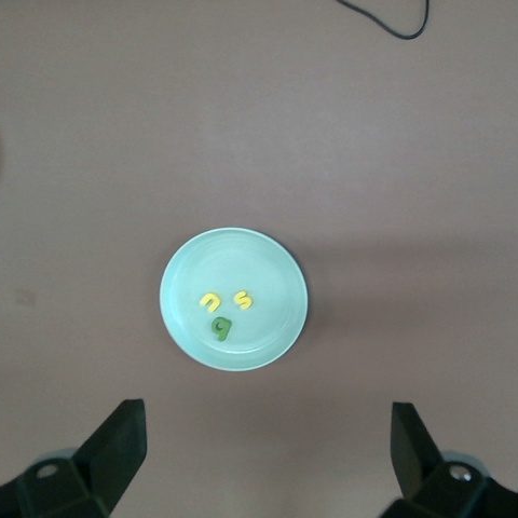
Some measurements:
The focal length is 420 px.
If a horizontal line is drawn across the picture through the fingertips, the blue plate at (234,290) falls above it.
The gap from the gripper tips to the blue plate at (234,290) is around 42.2 cm.
